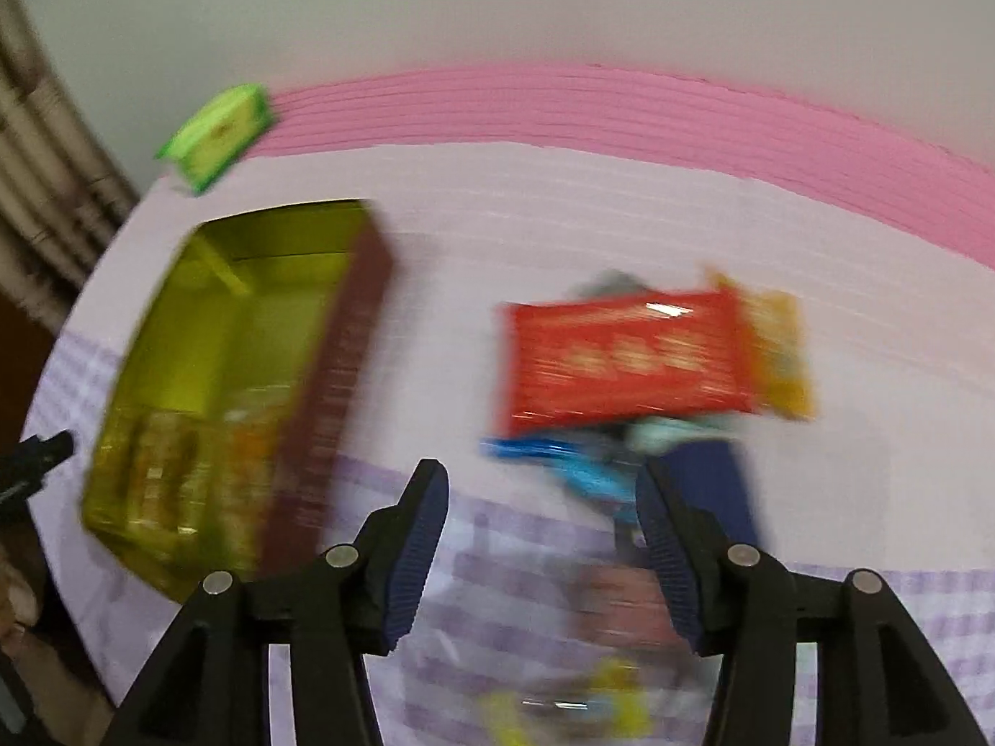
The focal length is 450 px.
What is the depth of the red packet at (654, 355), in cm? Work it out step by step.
Real size ~ 10.1 cm
Opposite edges: (509, 371), (751, 346)
Apparent size = sqrt((751 - 509)**2 + (371 - 346)**2) = 243 px
Depth = focal length * real size / apparent size = 450 * 10.1 / 243 = 18.7 cm
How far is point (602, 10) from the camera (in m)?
0.308
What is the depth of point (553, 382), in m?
0.179
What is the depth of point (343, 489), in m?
0.199
